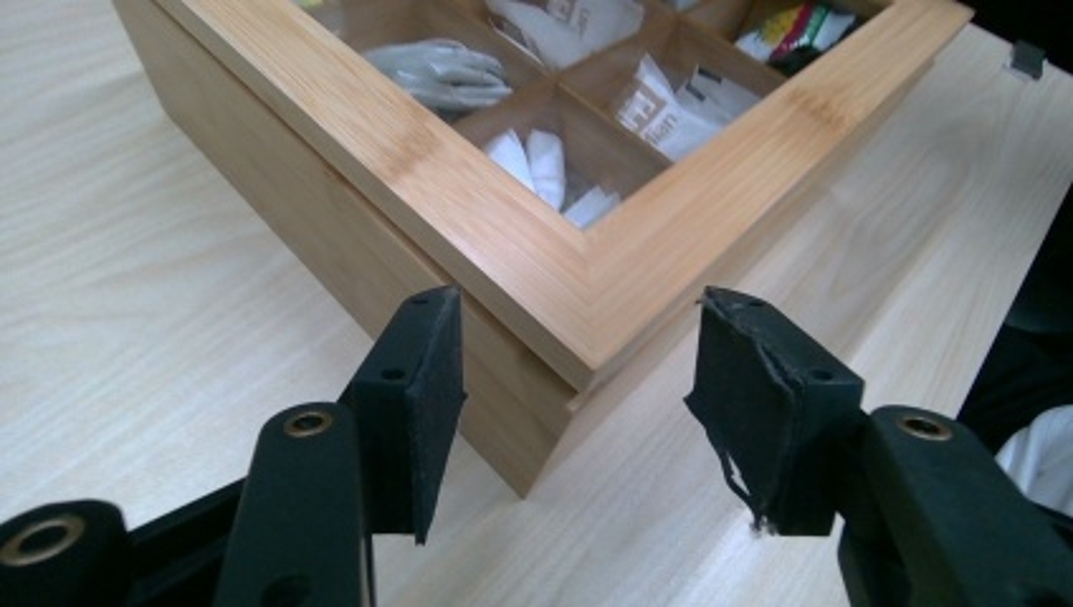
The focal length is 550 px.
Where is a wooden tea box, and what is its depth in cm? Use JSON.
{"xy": [368, 178], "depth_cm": 12.4}
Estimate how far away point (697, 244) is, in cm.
12.3
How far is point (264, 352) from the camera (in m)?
0.189
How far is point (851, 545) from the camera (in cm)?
6.9
